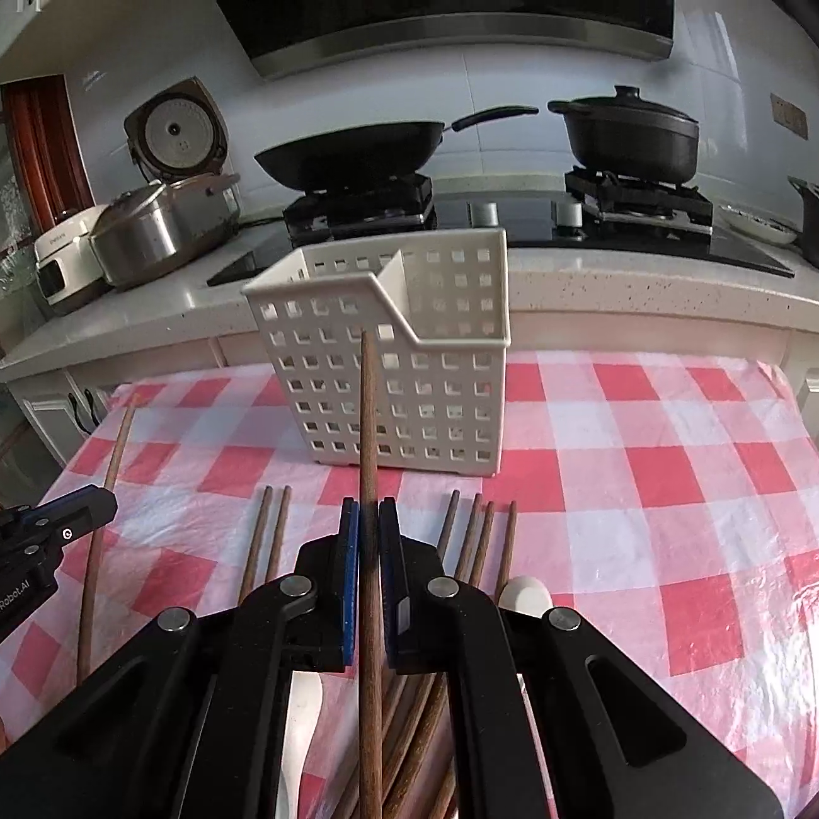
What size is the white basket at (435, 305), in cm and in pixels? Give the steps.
True size ≈ 16.0 cm
Edge pixels: (373, 237), (383, 465)
Apparent size = √((383 - 373)² + (465 - 237)²) = 228 px
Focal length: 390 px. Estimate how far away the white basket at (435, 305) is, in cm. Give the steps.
Distance = focal length × true size / apparent size = 390 × 16.0 / 228 = 27.4 cm
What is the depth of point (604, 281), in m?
0.283
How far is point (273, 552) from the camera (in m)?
0.238
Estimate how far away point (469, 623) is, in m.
0.066
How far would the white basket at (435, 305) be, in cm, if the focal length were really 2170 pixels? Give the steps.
Distance = focal length × true size / apparent size = 2170 × 16.0 / 228 = 152.3 cm
